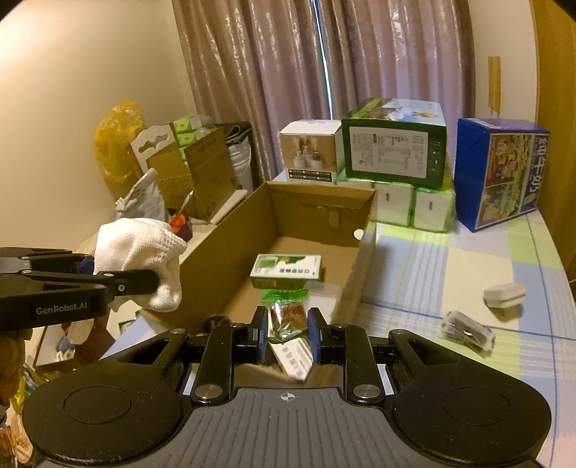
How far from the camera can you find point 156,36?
4.300 ft

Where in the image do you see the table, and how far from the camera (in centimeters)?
(468, 259), 43.1 centimeters

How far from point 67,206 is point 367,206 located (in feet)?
5.39

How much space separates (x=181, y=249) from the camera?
21.0cm

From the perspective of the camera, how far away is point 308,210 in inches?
19.76

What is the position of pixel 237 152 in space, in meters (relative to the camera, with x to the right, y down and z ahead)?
(-0.295, -0.587, 1.539)

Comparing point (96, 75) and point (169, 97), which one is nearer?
point (96, 75)

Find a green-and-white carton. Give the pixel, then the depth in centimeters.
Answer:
[286, 268], 45.1 centimeters

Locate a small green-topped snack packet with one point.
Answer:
[287,313]

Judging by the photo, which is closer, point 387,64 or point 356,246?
point 356,246

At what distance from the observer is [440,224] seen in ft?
1.61

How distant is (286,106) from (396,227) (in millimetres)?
1305

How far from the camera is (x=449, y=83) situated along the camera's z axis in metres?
1.02

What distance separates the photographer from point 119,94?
1280mm

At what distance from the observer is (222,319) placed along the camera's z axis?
378 mm

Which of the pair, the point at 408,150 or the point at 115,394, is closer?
the point at 115,394

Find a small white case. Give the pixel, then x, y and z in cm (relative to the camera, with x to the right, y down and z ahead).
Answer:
[504,295], at (31.7, 6.6, 29.5)

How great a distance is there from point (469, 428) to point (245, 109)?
1.86 m

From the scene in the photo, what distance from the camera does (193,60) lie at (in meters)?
1.51

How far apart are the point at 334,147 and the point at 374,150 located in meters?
0.10

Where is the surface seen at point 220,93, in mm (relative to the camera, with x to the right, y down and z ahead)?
(-469, -1111, 1655)
